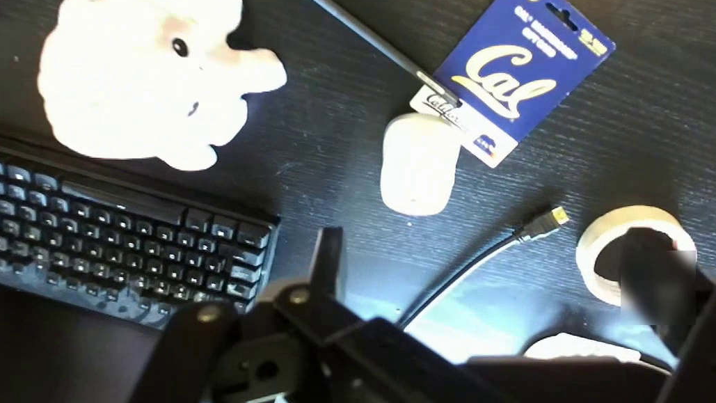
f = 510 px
The slim dark pen at (375, 36) lies at a distance from the blue-and-white card at (509, 72) of about 0.107 m.
The camera is separated from point (371, 185) by 0.457 m.
From where the picture was taken, the slim dark pen at (375, 36) is about 0.388 m away.
The blue-and-white card at (509, 72) has a depth from the camera of 0.389 m.
Looking through the camera, the smooth white computer mouse at (420, 166) is about 0.409 m away.
The vector from the smooth white computer mouse at (420, 166) to point (24, 334) has a length of 0.413 m.
